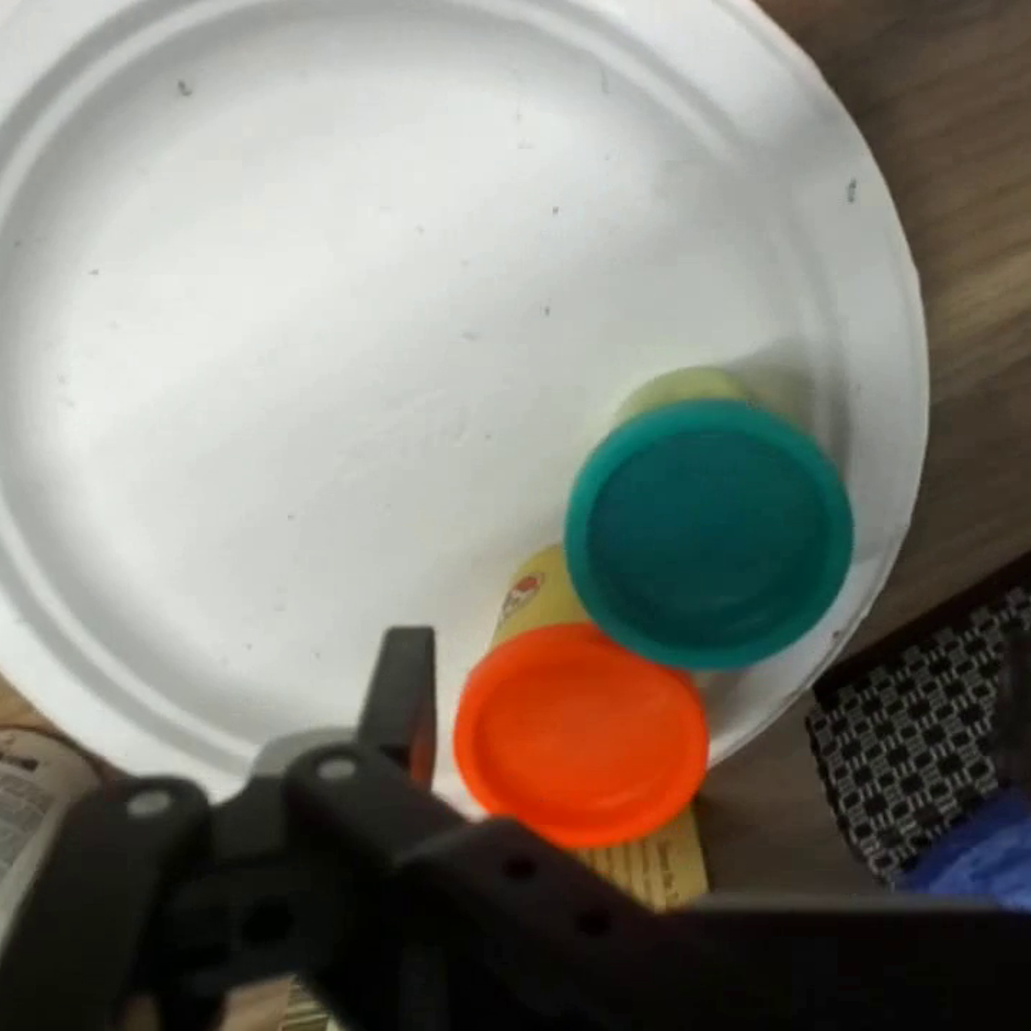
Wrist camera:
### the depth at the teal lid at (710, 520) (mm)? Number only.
187

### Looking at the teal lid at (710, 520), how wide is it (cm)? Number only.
4.9

